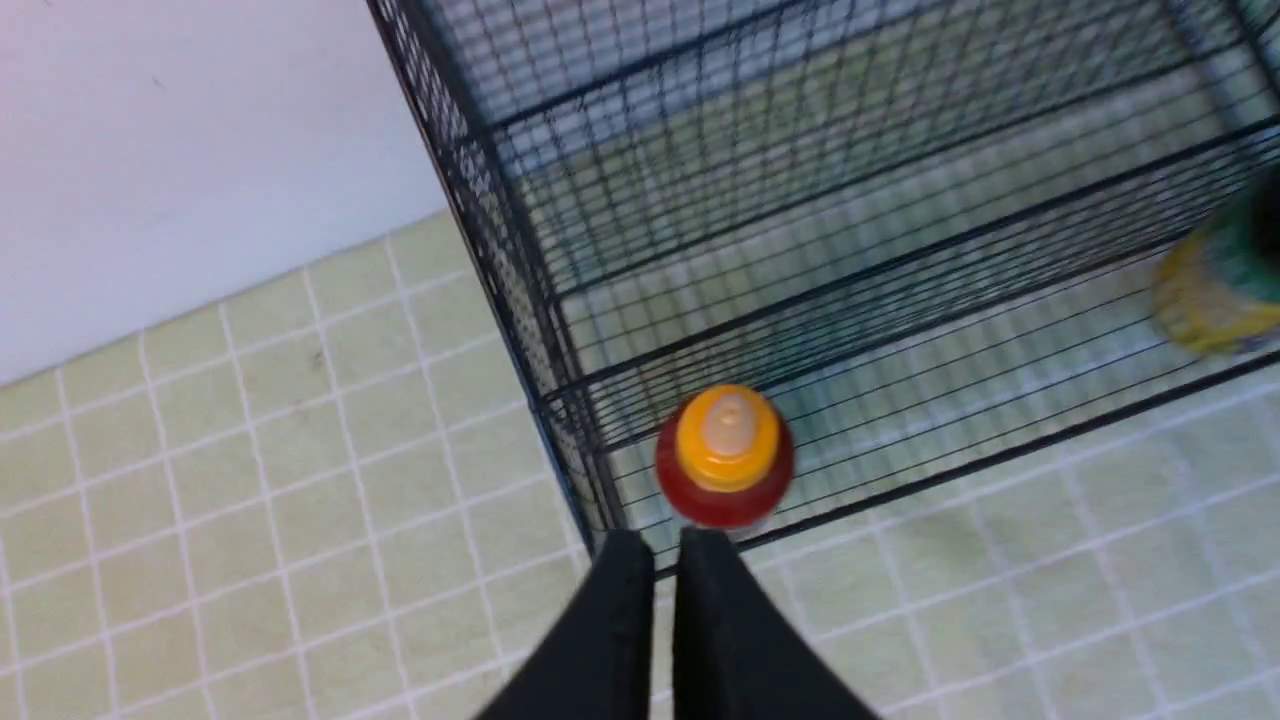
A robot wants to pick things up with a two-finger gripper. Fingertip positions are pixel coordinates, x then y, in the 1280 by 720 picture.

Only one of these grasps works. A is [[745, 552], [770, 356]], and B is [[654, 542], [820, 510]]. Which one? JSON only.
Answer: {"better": "A", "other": "slips"}

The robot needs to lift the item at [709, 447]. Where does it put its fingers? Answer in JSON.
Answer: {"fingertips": [[644, 468], [809, 444]]}

